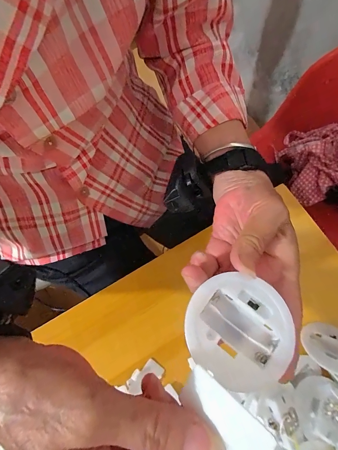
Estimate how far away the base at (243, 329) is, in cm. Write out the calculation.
Opposite edges: (238, 272), (238, 392)
Physical size ≈ 7.8 cm
Size in pixels = 392 − 272 = 120 px
Focal length ≈ 260 px
Distance = focal length × physical size ÷ size in pixels = 260 × 7.8 ÷ 120 = 16.9 cm
